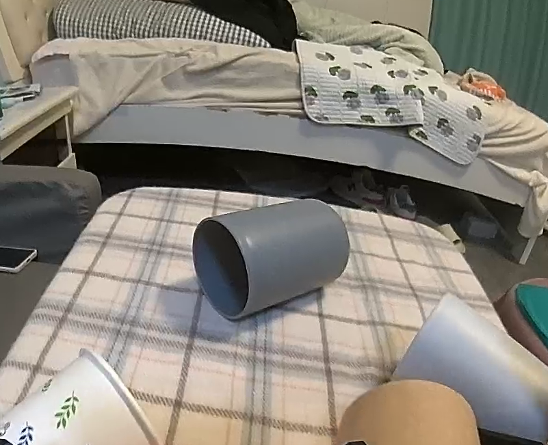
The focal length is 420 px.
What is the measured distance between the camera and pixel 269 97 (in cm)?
131.2

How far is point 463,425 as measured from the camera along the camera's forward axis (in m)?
0.150

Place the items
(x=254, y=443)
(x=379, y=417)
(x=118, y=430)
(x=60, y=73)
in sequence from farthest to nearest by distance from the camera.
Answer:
(x=60, y=73) > (x=254, y=443) > (x=379, y=417) > (x=118, y=430)

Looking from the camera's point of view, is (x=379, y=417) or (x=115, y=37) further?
(x=115, y=37)

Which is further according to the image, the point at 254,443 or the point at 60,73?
the point at 60,73

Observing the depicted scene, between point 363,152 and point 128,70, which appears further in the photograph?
point 363,152

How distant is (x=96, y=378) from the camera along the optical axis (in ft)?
0.476

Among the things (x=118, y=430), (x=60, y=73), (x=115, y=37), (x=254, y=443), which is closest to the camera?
(x=118, y=430)

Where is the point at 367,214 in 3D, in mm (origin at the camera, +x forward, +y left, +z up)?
(479, -107, 13)

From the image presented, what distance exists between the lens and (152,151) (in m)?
1.564

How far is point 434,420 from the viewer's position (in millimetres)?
148

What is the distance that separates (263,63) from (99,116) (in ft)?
1.796

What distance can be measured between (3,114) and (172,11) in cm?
76.6

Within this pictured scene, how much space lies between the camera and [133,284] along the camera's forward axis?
1.004 feet

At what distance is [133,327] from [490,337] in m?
0.228

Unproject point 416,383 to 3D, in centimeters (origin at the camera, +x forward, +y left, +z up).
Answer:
(17.2, -6.7, -6.6)

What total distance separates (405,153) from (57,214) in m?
1.124

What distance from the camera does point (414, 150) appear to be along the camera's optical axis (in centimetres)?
138.3

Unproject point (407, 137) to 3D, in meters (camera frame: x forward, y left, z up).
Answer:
(1.359, -0.453, 0.300)

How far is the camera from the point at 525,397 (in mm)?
188

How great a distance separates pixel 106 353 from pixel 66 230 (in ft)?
1.521

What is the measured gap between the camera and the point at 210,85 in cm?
129.0

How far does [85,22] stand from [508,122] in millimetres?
1522
